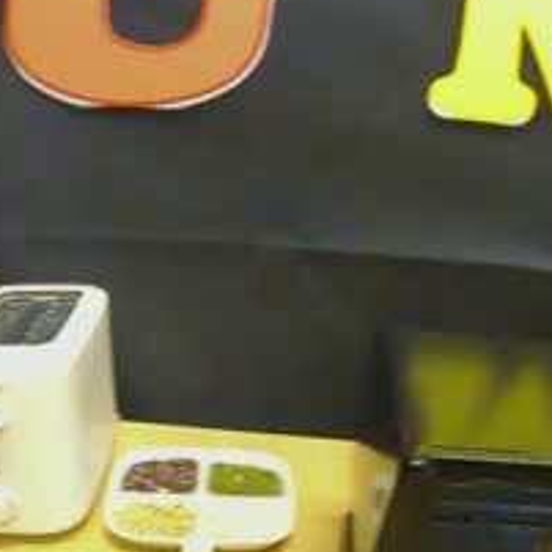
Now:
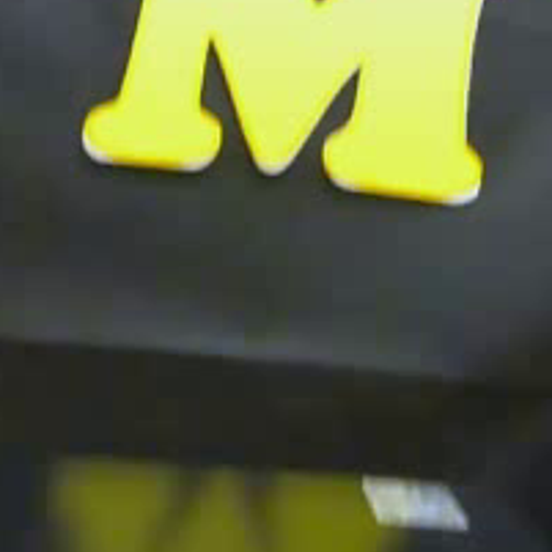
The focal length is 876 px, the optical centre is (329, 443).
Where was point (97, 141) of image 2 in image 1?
[440, 103]
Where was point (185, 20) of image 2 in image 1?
[501, 9]
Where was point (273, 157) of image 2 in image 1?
out of view
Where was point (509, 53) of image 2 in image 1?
out of view
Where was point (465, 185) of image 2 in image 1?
out of view
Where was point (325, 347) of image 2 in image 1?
out of view
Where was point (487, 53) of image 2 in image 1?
out of view
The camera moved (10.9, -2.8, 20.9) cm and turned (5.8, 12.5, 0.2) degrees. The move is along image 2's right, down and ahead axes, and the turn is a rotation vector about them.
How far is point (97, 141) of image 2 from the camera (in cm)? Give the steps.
Same point in image 1: (440, 103)
Lens distortion: too large to triangulate
Estimated depth ~ 61.3 cm
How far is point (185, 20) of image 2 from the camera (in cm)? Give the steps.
Same point in image 1: (501, 9)
Lens distortion: too large to triangulate
Estimated depth ~ 60.1 cm
